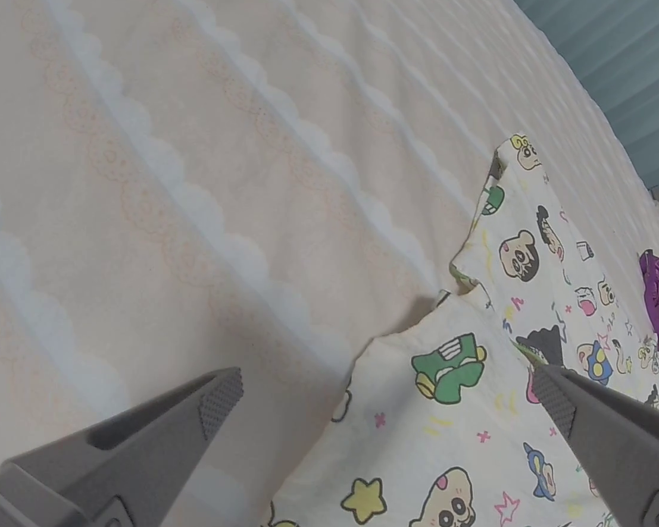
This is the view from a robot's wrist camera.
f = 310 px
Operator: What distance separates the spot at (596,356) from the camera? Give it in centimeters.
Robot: 24.0 cm or so.
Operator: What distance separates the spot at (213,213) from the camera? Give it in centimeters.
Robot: That's 13.7 cm.
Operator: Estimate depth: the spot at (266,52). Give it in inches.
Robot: Roughly 6.8 in.
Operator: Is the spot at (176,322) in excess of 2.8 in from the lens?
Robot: Yes
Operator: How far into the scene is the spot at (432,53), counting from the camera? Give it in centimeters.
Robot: Roughly 27.1 cm.
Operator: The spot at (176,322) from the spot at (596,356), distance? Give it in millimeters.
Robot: About 356 mm, straight-line.
